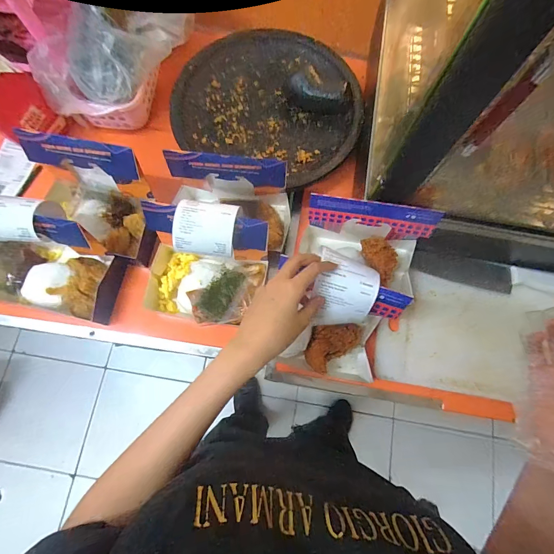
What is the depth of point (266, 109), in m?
0.59
